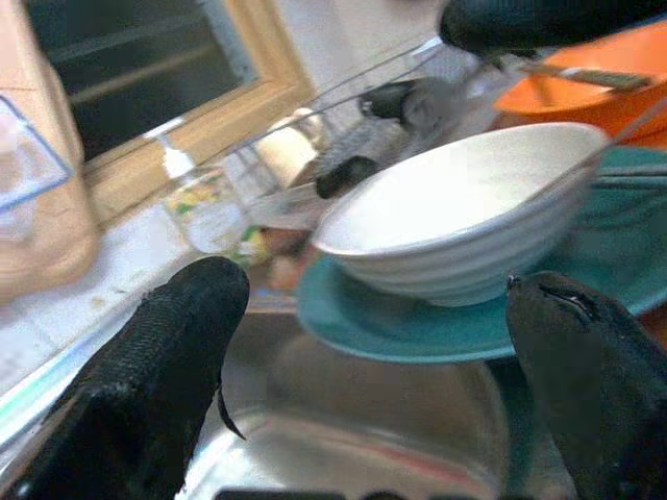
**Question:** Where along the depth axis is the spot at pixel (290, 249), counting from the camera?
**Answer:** 493 mm

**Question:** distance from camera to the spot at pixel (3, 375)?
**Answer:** 419 mm

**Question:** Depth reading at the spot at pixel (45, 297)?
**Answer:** 447 mm

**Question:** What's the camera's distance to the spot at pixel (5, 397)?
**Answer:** 412 mm

